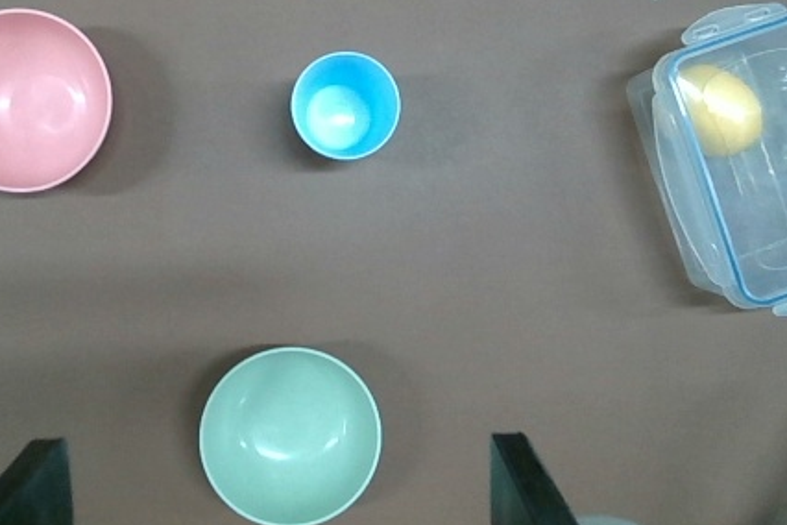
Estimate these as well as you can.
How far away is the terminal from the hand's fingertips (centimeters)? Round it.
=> Terminal not found.
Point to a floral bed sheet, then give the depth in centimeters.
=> Not in frame.
